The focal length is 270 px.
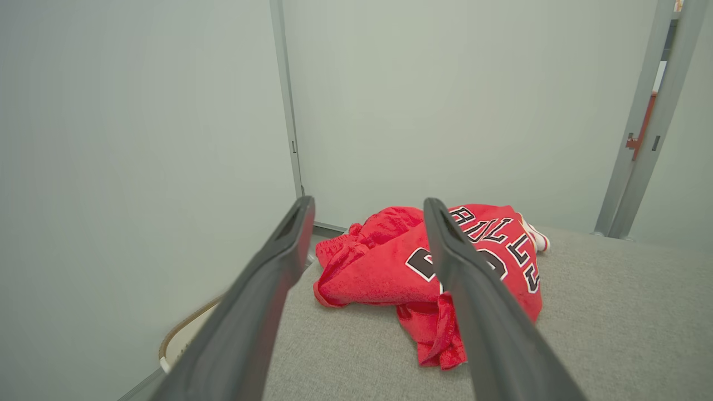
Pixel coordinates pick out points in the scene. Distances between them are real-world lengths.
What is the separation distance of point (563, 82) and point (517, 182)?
0.264m

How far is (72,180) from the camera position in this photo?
381 millimetres

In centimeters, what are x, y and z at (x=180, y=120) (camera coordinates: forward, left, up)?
(50.4, 32.9, 13.4)

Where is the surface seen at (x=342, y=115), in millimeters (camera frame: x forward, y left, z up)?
(894, 44, 252)

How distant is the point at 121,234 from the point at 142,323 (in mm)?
188

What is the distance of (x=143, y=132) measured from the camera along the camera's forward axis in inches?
17.88

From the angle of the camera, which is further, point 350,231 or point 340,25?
point 340,25

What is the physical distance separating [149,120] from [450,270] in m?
0.558

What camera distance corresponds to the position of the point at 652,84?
547mm

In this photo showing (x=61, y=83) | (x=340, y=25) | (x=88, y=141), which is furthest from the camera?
(x=340, y=25)

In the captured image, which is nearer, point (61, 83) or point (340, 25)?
point (61, 83)

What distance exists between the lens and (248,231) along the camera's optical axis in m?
0.690

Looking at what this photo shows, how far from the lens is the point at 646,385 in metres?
0.219

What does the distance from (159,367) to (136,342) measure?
96 millimetres

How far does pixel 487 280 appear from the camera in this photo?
0.231 ft

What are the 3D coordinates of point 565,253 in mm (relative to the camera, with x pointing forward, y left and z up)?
(398, -314, -93)

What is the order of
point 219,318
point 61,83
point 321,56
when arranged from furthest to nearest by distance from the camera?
point 321,56 > point 61,83 > point 219,318

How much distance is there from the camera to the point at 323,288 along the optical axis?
327 mm

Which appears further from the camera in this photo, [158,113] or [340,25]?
[340,25]

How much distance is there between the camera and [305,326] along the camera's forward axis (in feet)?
1.034

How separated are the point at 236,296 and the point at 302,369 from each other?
9.99 inches

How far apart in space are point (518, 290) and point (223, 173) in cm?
58.4

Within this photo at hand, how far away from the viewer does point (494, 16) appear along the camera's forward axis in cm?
62.9
